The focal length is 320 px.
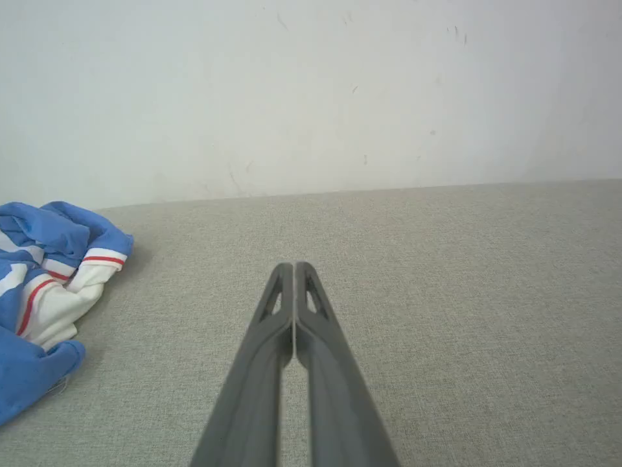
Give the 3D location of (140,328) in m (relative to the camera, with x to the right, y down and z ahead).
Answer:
(-0.151, 0.084, 0.281)

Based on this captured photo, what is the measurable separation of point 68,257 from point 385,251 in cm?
33.3

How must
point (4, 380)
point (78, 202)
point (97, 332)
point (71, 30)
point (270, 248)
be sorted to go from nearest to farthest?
1. point (4, 380)
2. point (97, 332)
3. point (270, 248)
4. point (71, 30)
5. point (78, 202)

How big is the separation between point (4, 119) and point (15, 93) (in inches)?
2.45

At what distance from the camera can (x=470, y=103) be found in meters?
0.588

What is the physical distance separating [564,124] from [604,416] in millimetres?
611

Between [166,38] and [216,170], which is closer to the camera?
[166,38]

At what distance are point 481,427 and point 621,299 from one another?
0.661ft

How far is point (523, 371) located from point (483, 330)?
0.039 m

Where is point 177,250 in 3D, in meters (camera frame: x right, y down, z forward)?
(-0.156, 0.020, 0.373)

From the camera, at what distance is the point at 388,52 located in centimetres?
52.9

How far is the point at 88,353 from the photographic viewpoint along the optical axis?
0.863 feet

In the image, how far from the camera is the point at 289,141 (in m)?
0.612

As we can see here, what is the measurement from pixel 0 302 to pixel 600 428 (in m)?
0.451

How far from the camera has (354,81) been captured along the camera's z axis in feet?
1.816

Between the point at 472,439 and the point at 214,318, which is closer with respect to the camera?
the point at 472,439

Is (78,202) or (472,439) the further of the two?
(78,202)

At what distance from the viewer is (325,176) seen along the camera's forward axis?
65.9 centimetres

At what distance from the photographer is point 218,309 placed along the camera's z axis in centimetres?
29.2

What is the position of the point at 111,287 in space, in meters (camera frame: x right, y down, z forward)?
(-0.207, 0.057, 0.327)

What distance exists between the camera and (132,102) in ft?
1.801

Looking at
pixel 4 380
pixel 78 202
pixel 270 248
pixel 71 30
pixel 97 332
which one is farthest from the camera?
pixel 78 202

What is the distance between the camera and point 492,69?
55.3cm
